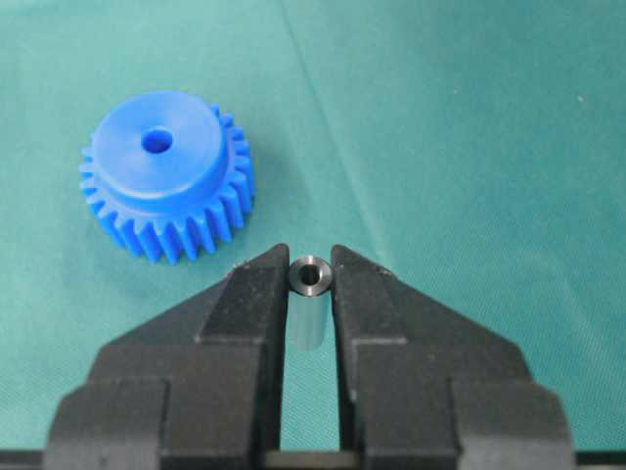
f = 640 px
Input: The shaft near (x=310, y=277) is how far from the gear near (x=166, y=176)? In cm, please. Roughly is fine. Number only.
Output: 15
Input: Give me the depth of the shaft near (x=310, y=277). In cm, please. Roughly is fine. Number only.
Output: 15
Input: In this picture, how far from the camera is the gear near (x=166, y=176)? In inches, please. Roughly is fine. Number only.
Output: 11
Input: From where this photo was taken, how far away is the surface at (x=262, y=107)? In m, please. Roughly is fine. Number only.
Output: 0.35
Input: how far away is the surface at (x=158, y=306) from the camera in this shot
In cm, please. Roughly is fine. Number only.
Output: 29
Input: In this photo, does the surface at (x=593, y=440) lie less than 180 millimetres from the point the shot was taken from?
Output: Nope
